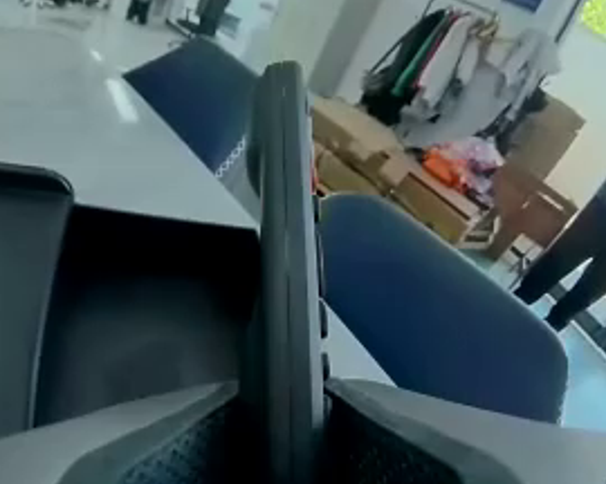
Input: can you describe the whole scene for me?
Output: a gripper is holding a thin, dark object with buttons over a white table, with a black open container on the left. behind it are blue chairs, cardboard boxes and a rack of hanging clothes. someone in dark trousers is standing off to the right.
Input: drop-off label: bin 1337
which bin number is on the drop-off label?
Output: the label says bin 1337.
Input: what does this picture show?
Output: a gripper holding a slim dark device with buttons on its side, next to a black tray on a white table.
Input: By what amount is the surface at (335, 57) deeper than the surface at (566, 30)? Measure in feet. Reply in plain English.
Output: My estimate is 3.9 feet.
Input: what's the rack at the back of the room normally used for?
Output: hanging up clothes
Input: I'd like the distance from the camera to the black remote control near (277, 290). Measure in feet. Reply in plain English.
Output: I'd estimate 0.3 feet.
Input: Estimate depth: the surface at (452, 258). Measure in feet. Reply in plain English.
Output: Looks like 1.1 feet.
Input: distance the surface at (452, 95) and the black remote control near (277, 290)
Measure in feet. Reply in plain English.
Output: Approximately 10.0 feet.
